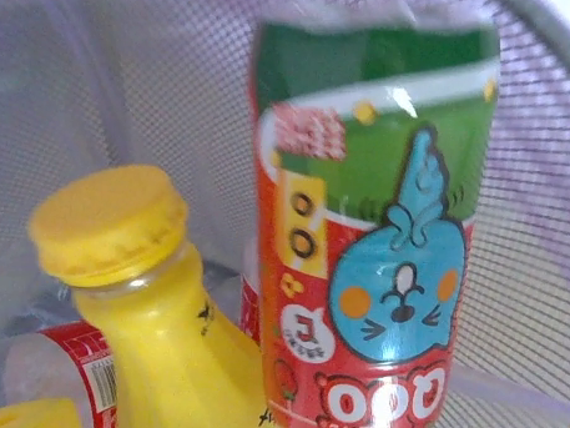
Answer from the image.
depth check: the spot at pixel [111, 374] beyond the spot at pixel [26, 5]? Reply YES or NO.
YES
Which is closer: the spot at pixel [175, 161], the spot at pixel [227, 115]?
Going with the spot at pixel [227, 115].
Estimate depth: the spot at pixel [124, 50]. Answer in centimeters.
Estimated at 18.2 centimeters.
